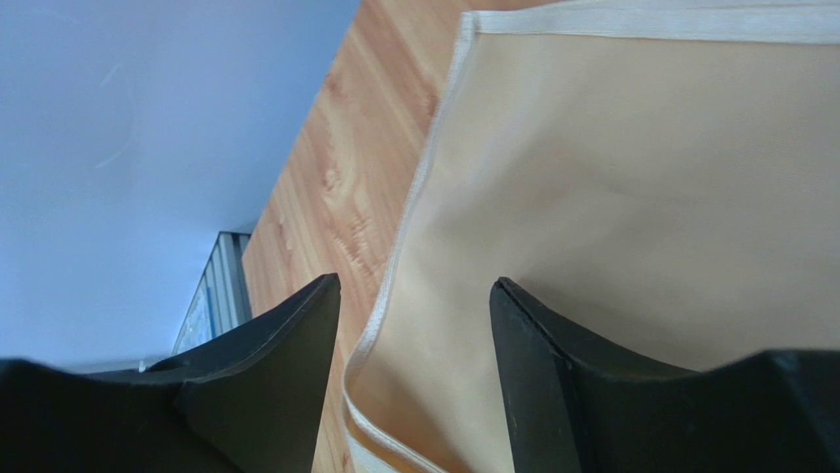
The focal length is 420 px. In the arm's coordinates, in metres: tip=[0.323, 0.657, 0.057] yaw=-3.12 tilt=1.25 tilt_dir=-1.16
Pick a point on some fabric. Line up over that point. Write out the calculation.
Fabric: at (628, 169)
Spot straight below the gripper: (475, 287)
Error right in the picture ≈ 0.065 m
Error up in the picture ≈ 0.032 m
Picture right, in the arm's axes = (cos(yaw), sin(yaw)) = (cos(-3.12), sin(-3.12)) = (-1.000, -0.022)
Picture up, in the arm's axes = (-sin(yaw), cos(yaw)) = (0.022, -1.000)
Move = error right × picture right + error up × picture up = 0.065 × (-1.000, -0.022) + 0.032 × (0.022, -1.000) = (-0.064, -0.033) m
New position = tip + move = (0.323, 0.657) + (-0.064, -0.033) = (0.259, 0.624) m
Length of the move = √((-0.064)² + (-0.033)²) = 0.072 m
Lined up to begin with (within 0.02 m)? 0.072 ≥ 0.02, so no
